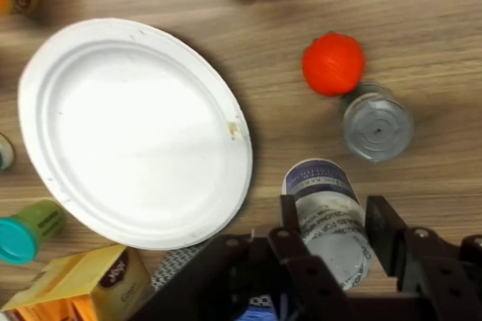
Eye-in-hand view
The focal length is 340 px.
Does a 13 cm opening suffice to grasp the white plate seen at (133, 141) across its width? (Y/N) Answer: N.
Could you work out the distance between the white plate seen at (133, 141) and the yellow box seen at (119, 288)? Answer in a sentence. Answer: Measured point to point, the white plate seen at (133, 141) and the yellow box seen at (119, 288) are 14.7 cm apart.
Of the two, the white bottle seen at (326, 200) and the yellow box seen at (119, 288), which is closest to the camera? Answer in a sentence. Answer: Looking at the white bottle seen at (326, 200) and the yellow box seen at (119, 288), what sits nearer the lens is the white bottle.
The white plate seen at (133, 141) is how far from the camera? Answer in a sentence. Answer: The white plate seen at (133, 141) appears at a camera distance of 32.8 cm.
